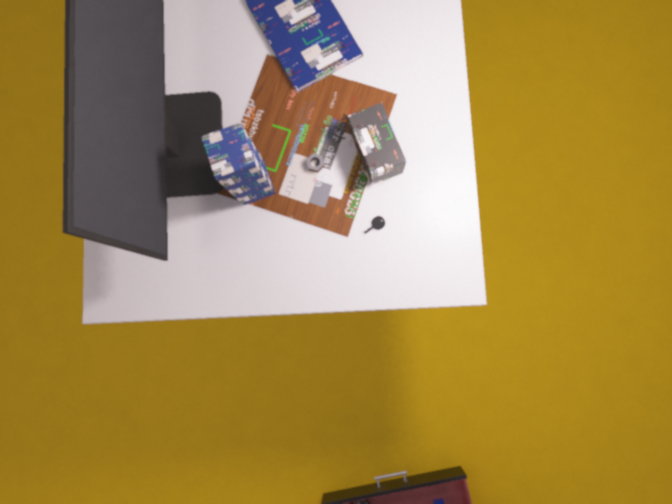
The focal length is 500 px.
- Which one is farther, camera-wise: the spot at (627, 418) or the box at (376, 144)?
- the spot at (627, 418)
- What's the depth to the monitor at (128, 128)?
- 77.3 centimetres
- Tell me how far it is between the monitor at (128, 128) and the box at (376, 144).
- 42.9 centimetres
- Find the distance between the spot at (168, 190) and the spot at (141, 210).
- 22.5 centimetres
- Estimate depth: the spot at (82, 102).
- 64.2 centimetres
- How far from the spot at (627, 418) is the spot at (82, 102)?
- 195.8 centimetres
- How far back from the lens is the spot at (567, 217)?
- 189.7 centimetres
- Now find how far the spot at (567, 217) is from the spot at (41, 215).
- 205.7 centimetres
